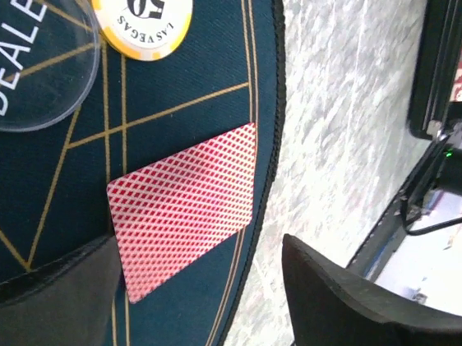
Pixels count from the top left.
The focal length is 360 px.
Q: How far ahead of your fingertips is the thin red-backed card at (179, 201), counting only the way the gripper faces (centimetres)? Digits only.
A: 2.3
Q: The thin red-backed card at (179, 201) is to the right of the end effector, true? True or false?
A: false
